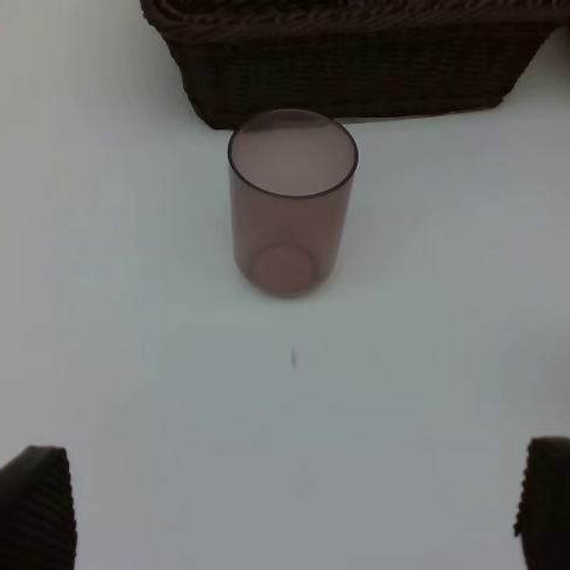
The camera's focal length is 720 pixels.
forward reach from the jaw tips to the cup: 29.3 centimeters
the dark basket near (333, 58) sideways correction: right 3.6 centimeters
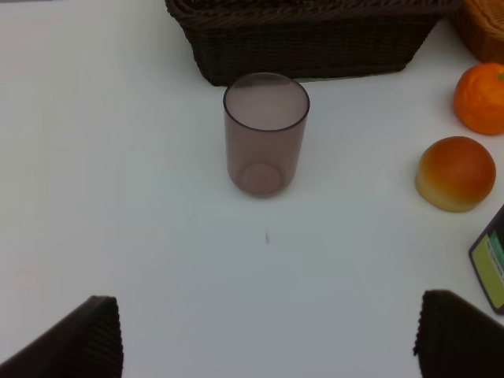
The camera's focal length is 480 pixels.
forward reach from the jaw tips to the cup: 29.3 centimeters
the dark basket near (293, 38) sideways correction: right 3.6 centimeters
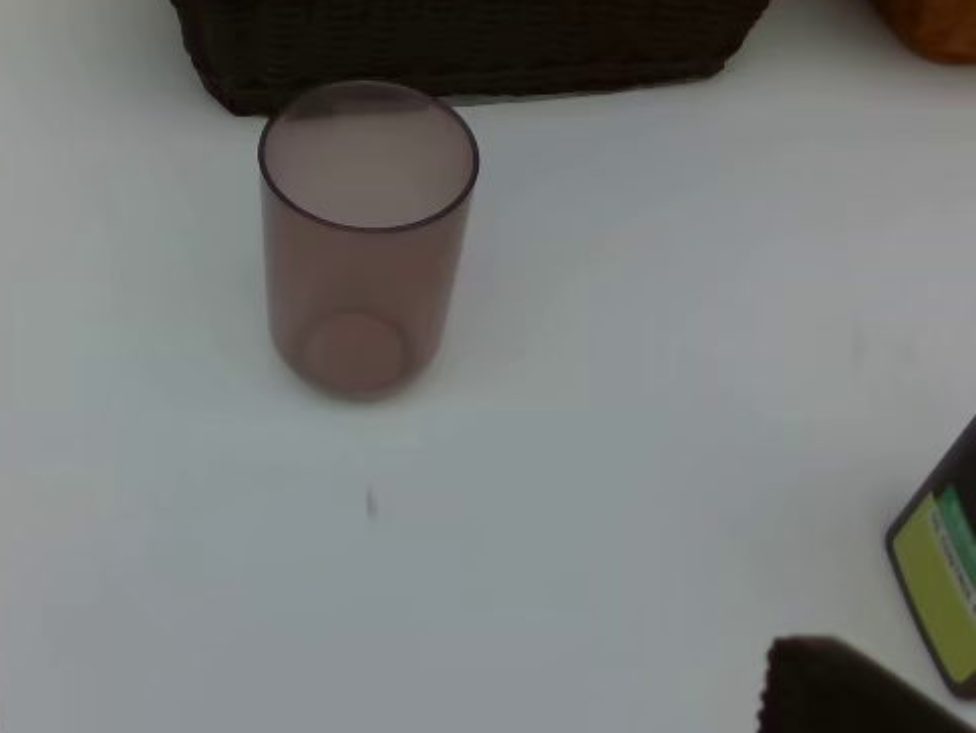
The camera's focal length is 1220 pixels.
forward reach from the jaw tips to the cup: 29.4 centimeters
